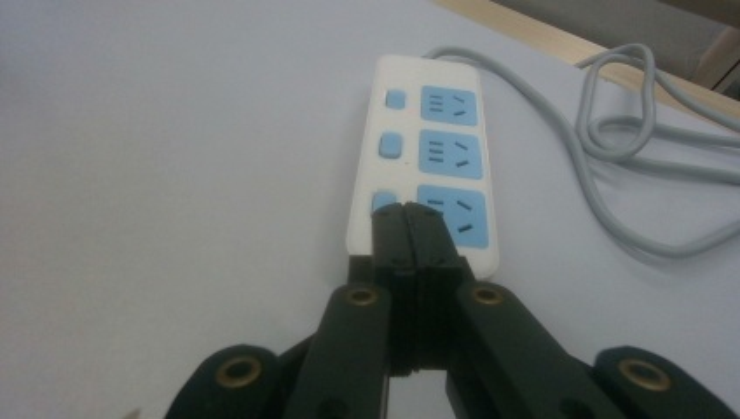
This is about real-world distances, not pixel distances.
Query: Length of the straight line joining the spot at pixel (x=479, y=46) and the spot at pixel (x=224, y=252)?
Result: roughly 27.7 centimetres
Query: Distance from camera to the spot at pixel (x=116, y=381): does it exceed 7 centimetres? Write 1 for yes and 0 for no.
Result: 1
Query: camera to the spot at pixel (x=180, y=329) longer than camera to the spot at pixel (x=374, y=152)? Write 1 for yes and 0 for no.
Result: 0
